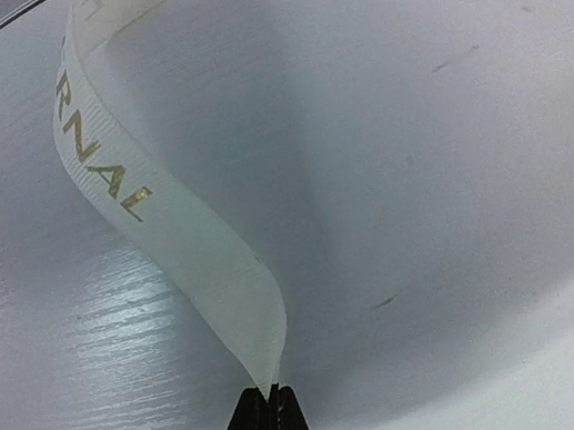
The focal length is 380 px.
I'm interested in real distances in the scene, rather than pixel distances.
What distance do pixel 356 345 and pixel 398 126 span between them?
60mm

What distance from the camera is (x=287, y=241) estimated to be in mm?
93

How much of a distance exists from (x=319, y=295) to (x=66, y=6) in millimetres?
102

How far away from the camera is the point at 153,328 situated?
0.094 meters

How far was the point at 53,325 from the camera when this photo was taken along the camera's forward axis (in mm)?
92

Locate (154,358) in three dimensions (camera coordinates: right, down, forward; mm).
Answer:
(-37, 40, 96)

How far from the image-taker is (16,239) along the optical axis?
0.087m

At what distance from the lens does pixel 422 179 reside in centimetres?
9.4

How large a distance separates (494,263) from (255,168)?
0.075m

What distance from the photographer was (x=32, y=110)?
0.265 ft

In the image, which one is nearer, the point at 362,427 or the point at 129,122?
the point at 129,122

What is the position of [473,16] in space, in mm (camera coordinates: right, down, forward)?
(53, -55, 87)

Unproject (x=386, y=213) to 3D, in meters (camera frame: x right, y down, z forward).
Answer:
(0.026, 0.000, 0.095)

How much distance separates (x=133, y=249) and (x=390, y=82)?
7.7 cm

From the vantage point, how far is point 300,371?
0.101 meters

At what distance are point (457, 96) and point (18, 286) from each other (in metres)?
0.134

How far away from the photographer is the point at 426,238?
0.319ft

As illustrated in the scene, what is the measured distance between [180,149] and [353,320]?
63mm

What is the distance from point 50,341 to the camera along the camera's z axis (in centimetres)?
9.3
